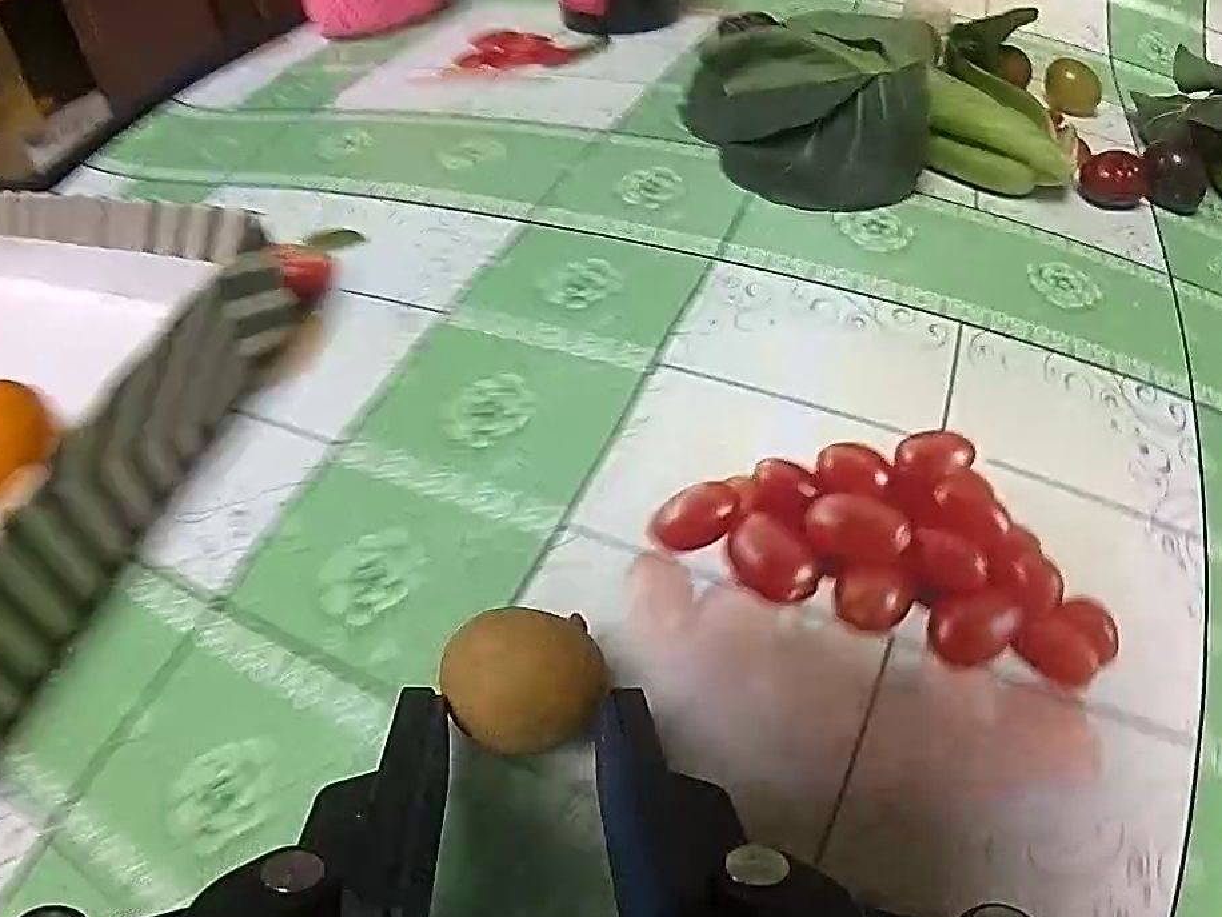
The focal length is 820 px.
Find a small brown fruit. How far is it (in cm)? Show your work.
Pixel: (519, 670)
Edge pixels: (492, 610), (554, 745)
Size in pixels = √((554 − 492)² + (745 − 610)²) = 149 px
True size ≈ 2.4 cm
Depth = focal length × true size / size in pixels = 820 × 2.4 / 149 = 13.2 cm
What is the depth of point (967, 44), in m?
0.221
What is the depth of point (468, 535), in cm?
16.5
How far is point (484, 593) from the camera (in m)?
0.156
